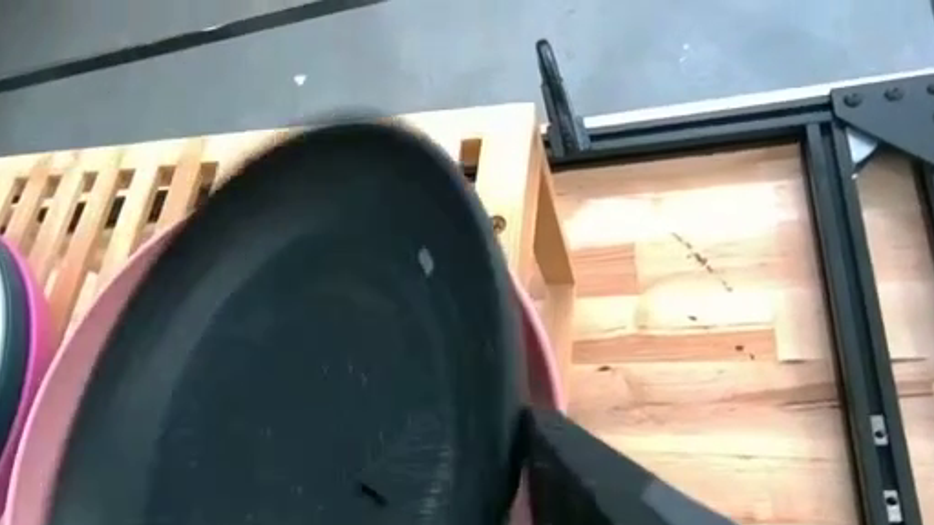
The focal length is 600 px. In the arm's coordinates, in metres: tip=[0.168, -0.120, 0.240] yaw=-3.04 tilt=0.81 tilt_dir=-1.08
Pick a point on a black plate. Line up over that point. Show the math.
Black plate: at (275, 348)
Spot straight below the gripper: (489, 431)
Error right in the image ≈ -0.086 m
Error up in the image ≈ 0.043 m
Image right, in the arm's axes = (cos(yaw), sin(yaw)) = (cos(-3.04), sin(-3.04)) = (-0.995, -0.101)
Image up, in the arm's axes = (-sin(yaw), cos(yaw)) = (0.101, -0.995)
Move = error right × image right + error up × image up = -0.086 × (-0.995, -0.101) + 0.043 × (0.101, -0.995) = (0.090, -0.034) m
Target = tip + move = (0.168, -0.120) + (0.090, -0.034) = (0.258, -0.154) m
Length of the move = √(0.090² + (-0.034)²) = 0.096 m
Lined up before moving (within 0.02 m)? 0.096 ≥ 0.02, so no
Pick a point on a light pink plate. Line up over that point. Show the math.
Light pink plate: at (53, 430)
Spot straight below the gripper: (489, 431)
Error right in the image ≈ -0.185 m
Error up in the image ≈ 0.023 m
Image right, in the arm's axes = (cos(yaw), sin(yaw)) = (cos(-3.04), sin(-3.04)) = (-0.995, -0.101)
Image up, in the arm's axes = (-sin(yaw), cos(yaw)) = (0.101, -0.995)
Move = error right × image right + error up × image up = -0.185 × (-0.995, -0.101) + 0.023 × (0.101, -0.995) = (0.186, -0.004) m
Target = tip + move = (0.168, -0.120) + (0.186, -0.004) = (0.354, -0.124) m
Length of the move = √(0.186² + (-0.004)²) = 0.186 m
Lined up before moving (within 0.02 m)? 0.186 ≥ 0.02, so no
